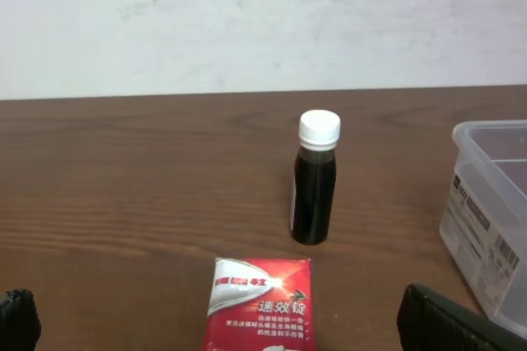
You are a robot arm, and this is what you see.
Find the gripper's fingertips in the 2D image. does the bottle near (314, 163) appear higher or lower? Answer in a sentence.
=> In the 2D image, the bottle near (314, 163) appears higher than the gripper's fingertips.
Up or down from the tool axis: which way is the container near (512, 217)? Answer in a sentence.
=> In gripper coordinates, pointing straight at the container near (512, 217) requires the gripper to move down.
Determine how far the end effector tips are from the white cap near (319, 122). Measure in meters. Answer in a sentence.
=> The separation between the fingertips and the white cap near (319, 122) measures 0.208 meters.
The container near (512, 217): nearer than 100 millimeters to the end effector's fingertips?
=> no
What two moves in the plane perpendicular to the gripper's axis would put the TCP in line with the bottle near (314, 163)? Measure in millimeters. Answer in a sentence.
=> In gripper coordinates, pointing the fingers straight at the bottle near (314, 163) calls for a shift of 81 millimeters to the right and 49 millimeters down.
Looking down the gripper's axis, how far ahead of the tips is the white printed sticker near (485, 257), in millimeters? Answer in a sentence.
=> The remaining forward travel before the fingers are even with the white printed sticker near (485, 257) is 140 millimeters.
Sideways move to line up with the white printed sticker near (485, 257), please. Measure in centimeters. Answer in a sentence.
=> The lateral move that lines the hand up with the white printed sticker near (485, 257) is 19.4 centimeters to the right.
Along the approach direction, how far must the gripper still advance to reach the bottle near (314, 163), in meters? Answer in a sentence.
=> Counting only the direction the gripper points, the bottle near (314, 163) is ahead of the jaw tips by 0.191 meters.
